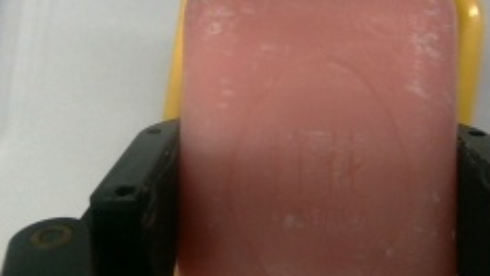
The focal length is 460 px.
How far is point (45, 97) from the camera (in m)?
0.195
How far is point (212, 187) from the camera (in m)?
0.080
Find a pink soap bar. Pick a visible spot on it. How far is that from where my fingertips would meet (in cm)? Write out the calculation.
Where the fingertips would meet: pixel (299, 160), depth ≈ 11.2 cm
Pink soap bar: pixel (317, 247), depth ≈ 7.8 cm
Forward = object depth - fingertip depth = 7.8 - 11.2 = -3.4 cm
Right of the fingertips ≈ 0.0 cm
Down from the fingertips ≈ 1.3 cm
Distance = √(forward² + right² + down²) = √((-3.4)² + 0.0² + 1.3²) = 3.6 cm
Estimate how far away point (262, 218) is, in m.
0.079
